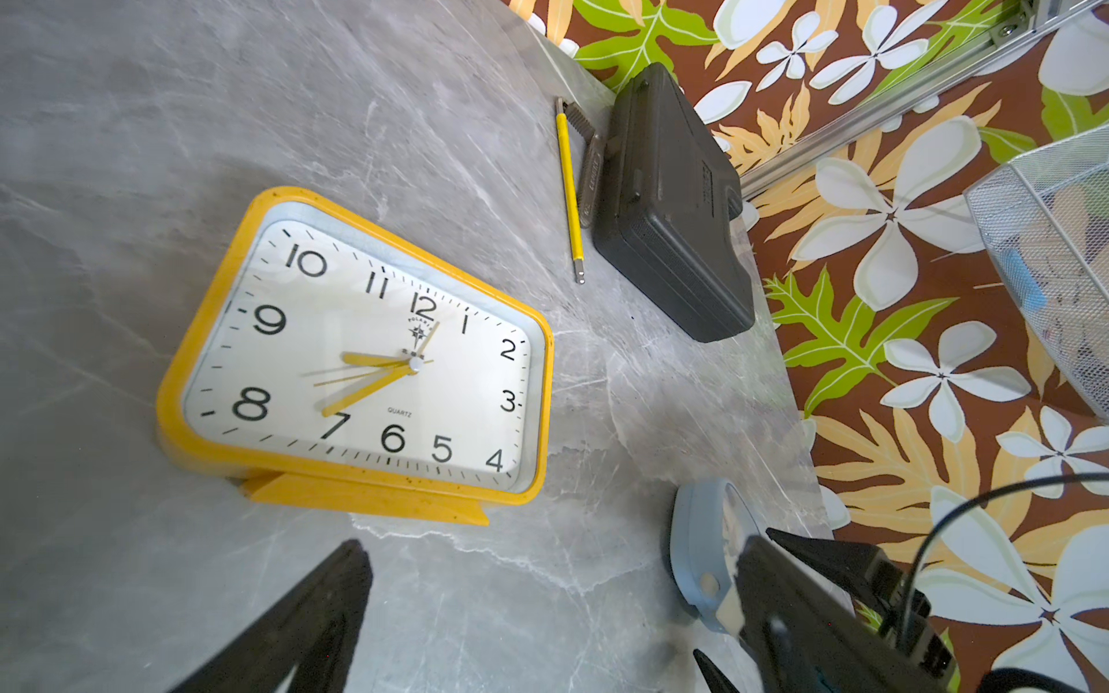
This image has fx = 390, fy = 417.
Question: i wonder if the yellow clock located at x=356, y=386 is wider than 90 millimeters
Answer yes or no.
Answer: Yes

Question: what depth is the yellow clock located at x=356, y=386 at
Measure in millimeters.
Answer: The yellow clock located at x=356, y=386 sits about 156 millimeters away.

